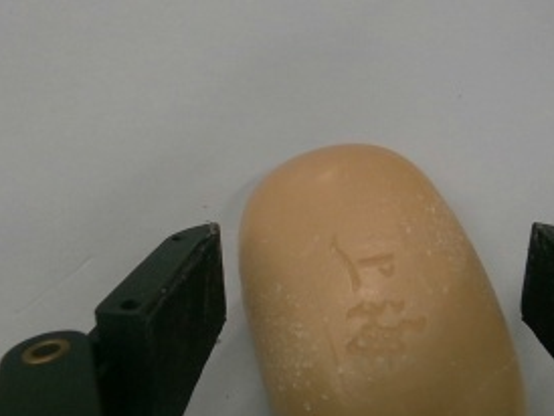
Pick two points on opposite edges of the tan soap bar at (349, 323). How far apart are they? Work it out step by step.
True span ≈ 5.6 cm
Edges: (257, 346), (489, 290)
Span in the image = √((489 − 257)² + (346 − 290)²) = 239 px
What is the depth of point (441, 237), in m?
0.106
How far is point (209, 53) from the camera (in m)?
0.161
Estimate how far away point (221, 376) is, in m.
0.116
